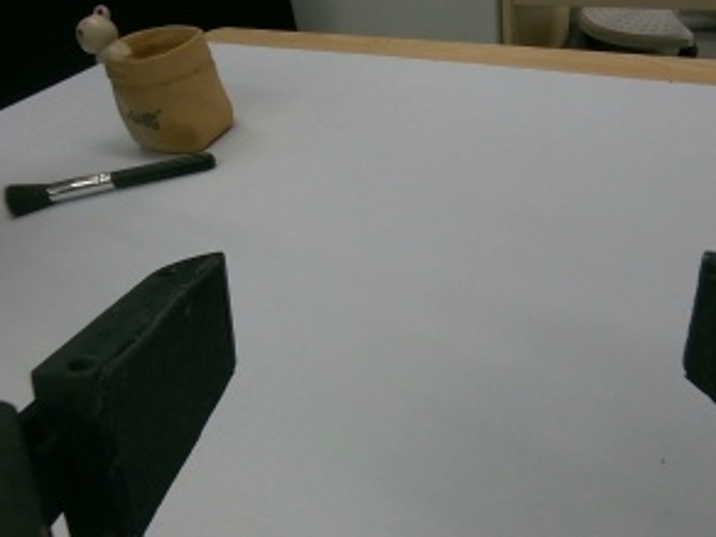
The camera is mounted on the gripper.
Query: How wide is the tan pot where the fingers would close on it?
Result: approximately 79 mm
